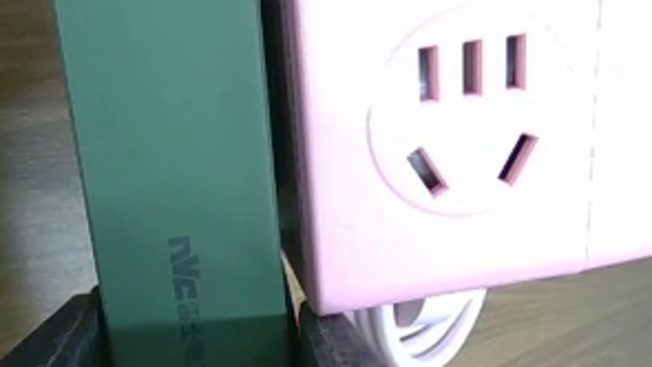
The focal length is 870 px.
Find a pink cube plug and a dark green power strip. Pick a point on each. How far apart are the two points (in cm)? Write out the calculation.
Pink cube plug: pixel (489, 96), depth ≈ 12.2 cm
Dark green power strip: pixel (169, 118), depth ≈ 12.0 cm
Offset in the image plane ≈ 4.5 cm
Depth offset = 12.2 - 12.0 = 0.2 cm
Distance = √(offset in the image plane² + depth offset²) = √(4.5² + 0.2²) = 4.5 cm
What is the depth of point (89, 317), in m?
0.130
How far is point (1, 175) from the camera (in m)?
0.188
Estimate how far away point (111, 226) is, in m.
0.124
